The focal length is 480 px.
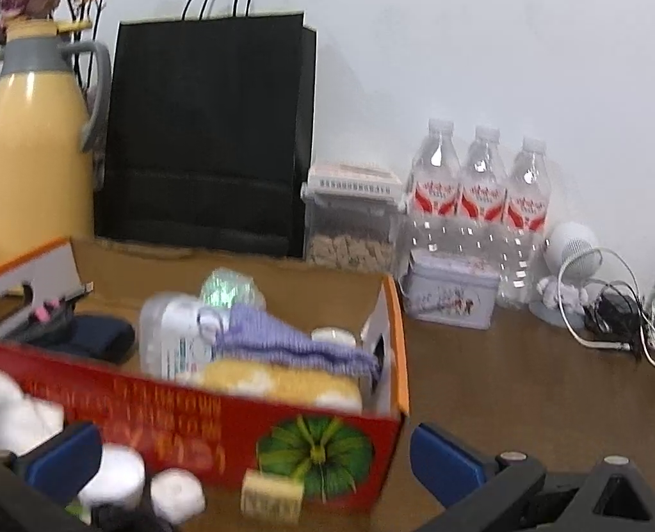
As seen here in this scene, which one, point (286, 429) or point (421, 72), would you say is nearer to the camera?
point (286, 429)

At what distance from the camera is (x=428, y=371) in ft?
1.366

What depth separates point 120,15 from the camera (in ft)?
1.999

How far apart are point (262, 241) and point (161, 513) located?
38.7 centimetres

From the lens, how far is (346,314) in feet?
1.452

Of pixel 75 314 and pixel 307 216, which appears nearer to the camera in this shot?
pixel 75 314

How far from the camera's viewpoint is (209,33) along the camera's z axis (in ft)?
1.682

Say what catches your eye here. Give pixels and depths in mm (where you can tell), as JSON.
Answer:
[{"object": "red cardboard box", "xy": [193, 415], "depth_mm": 222}, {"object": "iridescent wrapper", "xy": [228, 290]}, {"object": "brown wooden desk", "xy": [545, 383], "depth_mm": 418}, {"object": "clear plastic pack", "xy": [174, 335]}, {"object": "folded purple knit cloth", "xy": [289, 341], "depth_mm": 270}, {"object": "small wooden block", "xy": [273, 498], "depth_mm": 220}]

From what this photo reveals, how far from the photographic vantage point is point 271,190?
0.542 metres

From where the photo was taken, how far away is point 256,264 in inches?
17.06

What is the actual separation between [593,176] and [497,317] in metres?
0.253

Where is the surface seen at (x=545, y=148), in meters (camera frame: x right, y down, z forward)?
(0.287, -0.156, 0.563)

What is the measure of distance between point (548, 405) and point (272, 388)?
0.888 feet

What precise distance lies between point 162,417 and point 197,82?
1.423 feet

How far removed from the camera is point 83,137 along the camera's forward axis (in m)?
0.451

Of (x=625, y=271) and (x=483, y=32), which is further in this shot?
(x=625, y=271)

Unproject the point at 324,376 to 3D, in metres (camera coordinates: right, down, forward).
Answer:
(-0.001, 0.061, 0.260)

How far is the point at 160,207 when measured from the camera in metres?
0.570
